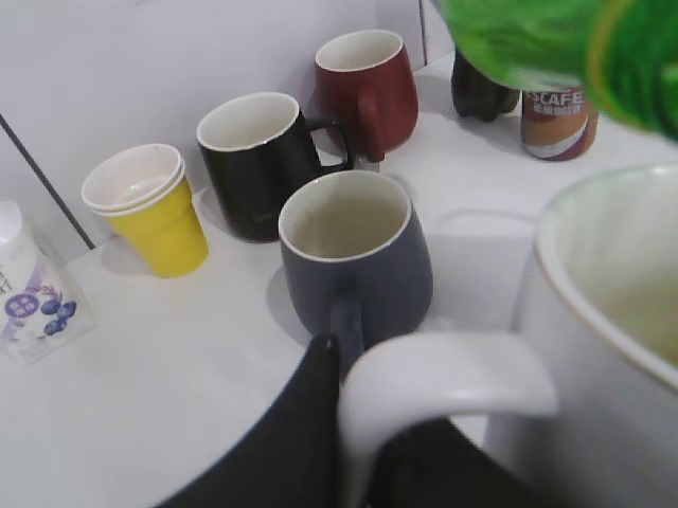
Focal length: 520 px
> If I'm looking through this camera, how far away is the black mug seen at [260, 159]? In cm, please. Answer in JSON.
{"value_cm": 37.3}
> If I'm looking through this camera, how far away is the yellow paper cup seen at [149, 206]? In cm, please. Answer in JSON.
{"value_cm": 35.4}
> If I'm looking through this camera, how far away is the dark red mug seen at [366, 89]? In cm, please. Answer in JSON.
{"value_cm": 43.0}
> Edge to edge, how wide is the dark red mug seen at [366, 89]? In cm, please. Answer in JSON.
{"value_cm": 8.6}
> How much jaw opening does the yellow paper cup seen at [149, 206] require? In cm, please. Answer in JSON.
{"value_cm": 5.9}
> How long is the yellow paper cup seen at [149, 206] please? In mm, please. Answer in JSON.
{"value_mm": 99}
